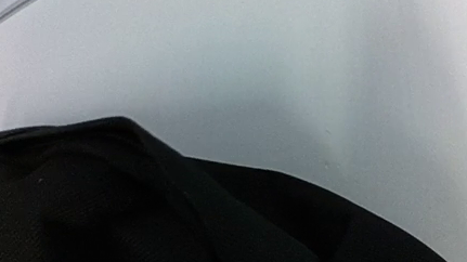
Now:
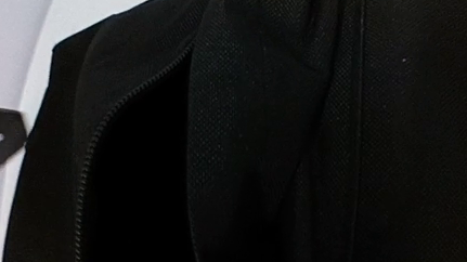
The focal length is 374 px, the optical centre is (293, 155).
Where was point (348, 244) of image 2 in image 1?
out of view
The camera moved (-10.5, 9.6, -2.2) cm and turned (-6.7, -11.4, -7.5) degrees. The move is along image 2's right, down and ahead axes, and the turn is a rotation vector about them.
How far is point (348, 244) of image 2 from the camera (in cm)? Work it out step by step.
Same point in image 1: out of view, so can't triangulate
Depth ≈ 12.5 cm
